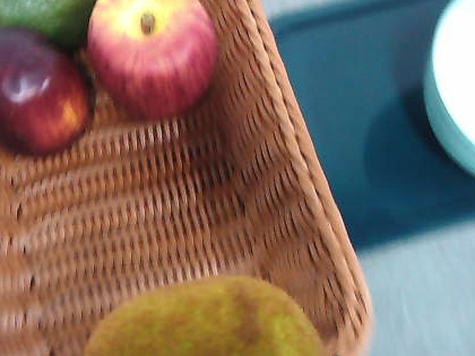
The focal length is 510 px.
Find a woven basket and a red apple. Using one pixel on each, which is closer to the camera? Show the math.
Woven basket: pixel (33, 244), depth ≈ 29.7 cm
Red apple: pixel (150, 38), depth ≈ 25.8 cm
Depths: 25.8 < 29.7
Closer: red apple
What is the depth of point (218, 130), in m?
0.313
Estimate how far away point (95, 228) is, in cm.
30.0
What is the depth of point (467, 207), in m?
0.312
